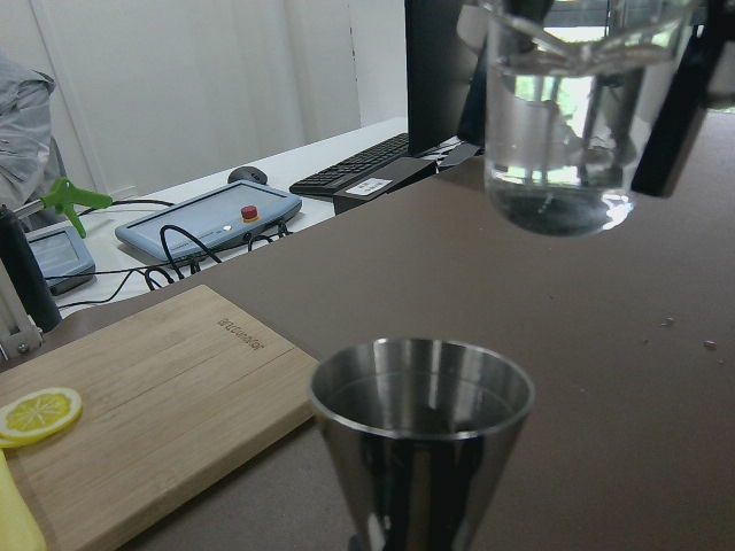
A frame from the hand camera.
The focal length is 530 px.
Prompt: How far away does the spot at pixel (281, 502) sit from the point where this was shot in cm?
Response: 34.1 centimeters

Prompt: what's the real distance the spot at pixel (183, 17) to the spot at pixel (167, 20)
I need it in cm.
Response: 7.5 centimeters

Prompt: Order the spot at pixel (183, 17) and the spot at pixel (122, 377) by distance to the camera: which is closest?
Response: the spot at pixel (122, 377)

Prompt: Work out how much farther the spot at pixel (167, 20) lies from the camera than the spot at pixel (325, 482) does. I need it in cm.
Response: 197.3 centimeters

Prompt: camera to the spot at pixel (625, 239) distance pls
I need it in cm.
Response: 60.6 centimeters

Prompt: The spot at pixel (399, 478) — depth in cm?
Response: 9.5 centimeters

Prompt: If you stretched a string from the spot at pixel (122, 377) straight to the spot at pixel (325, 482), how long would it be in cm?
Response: 20.7 centimeters

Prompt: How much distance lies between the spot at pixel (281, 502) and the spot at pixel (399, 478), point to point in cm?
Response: 27.5 centimeters

